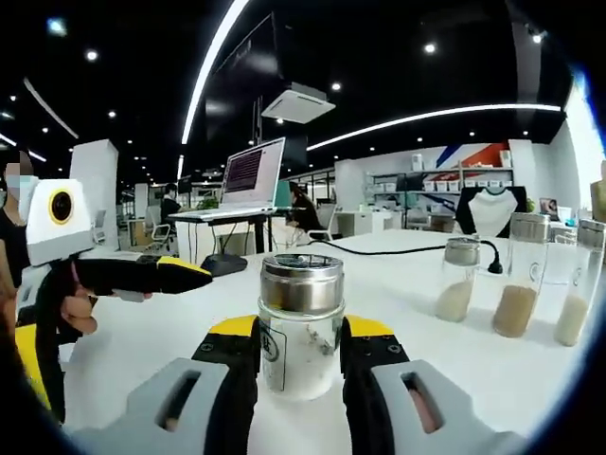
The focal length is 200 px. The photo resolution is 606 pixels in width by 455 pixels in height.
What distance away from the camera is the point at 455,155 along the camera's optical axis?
361.5 cm

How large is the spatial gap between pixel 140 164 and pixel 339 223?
621.1 cm

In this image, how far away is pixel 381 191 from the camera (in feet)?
16.28

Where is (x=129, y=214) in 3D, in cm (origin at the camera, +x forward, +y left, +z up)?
(442.2, 523.9, 39.2)

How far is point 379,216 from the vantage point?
10.966 feet

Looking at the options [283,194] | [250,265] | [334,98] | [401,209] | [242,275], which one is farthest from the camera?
[401,209]

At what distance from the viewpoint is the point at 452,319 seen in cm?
15.7

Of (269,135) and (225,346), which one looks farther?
(269,135)

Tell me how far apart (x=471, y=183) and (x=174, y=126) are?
6.75m

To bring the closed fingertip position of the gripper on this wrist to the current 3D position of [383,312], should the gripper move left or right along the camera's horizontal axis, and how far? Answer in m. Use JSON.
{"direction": "right", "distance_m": 0.088}

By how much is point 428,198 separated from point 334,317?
5223 millimetres

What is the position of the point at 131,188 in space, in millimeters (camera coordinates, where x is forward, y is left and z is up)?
(4482, 5307, 1230)

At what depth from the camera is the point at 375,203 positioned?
16.791 feet

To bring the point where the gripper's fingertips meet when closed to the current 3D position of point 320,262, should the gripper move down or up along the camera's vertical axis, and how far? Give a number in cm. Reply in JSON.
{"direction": "up", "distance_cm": 3.9}

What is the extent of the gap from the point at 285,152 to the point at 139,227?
177.11 inches

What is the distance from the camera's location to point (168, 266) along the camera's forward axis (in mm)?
127

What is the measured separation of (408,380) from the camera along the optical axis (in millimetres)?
46

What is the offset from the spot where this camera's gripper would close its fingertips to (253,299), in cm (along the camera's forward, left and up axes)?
(13.3, 7.8, -4.4)

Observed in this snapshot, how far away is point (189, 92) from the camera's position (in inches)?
94.08

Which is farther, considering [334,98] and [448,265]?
[334,98]

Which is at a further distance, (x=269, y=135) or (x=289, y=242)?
(x=269, y=135)

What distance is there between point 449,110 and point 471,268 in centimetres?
383.3

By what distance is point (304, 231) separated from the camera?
235.5 cm

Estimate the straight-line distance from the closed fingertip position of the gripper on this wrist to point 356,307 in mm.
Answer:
125

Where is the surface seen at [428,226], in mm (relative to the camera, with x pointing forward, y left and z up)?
(3353, -2490, 29)

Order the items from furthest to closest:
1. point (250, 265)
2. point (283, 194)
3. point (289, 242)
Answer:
point (289, 242) → point (283, 194) → point (250, 265)

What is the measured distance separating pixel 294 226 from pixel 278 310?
2.33 meters
